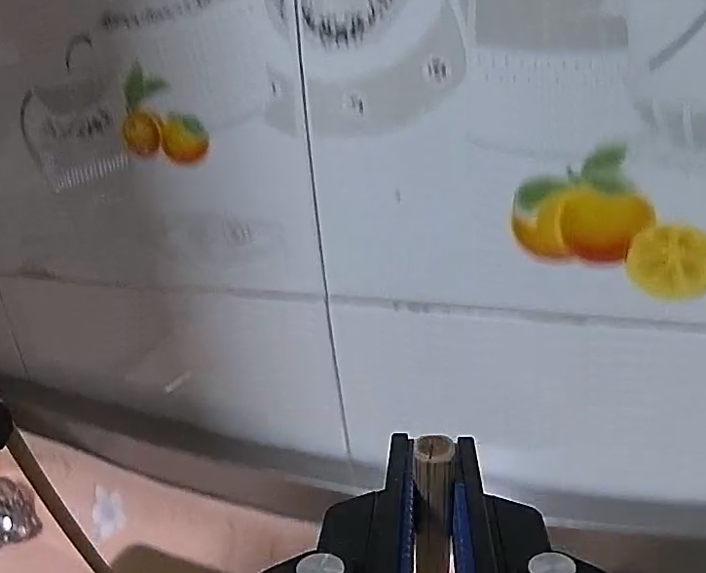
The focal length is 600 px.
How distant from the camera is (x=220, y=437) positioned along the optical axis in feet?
1.306

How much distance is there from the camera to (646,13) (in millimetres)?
204

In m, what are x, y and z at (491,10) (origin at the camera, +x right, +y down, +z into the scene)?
(0.056, -0.118, 0.230)

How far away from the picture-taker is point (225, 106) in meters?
0.301

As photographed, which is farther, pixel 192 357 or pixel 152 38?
pixel 192 357

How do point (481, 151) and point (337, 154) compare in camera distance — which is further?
point (337, 154)

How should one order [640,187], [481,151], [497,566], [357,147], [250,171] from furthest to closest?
[250,171]
[357,147]
[481,151]
[640,187]
[497,566]

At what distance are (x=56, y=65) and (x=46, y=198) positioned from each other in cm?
9.8

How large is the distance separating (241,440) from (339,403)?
3.44 inches

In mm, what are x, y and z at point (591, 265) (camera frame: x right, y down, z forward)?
(108, -10, 257)

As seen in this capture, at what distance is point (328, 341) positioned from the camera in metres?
0.335

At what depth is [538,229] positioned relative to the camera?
0.858 feet

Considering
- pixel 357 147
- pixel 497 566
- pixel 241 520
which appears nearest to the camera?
pixel 497 566

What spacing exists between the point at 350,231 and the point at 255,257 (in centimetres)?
6.2

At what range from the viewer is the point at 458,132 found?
0.259 metres

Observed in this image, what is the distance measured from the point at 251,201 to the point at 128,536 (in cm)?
29.5

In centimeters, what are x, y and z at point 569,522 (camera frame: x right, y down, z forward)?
(11.5, 12.9, 29.3)

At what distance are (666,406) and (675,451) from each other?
0.101ft

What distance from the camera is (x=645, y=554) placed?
0.278m

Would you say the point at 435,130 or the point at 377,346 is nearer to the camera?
the point at 435,130

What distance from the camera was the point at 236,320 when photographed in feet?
1.168

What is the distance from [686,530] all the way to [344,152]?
0.268 metres

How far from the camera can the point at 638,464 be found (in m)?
0.287
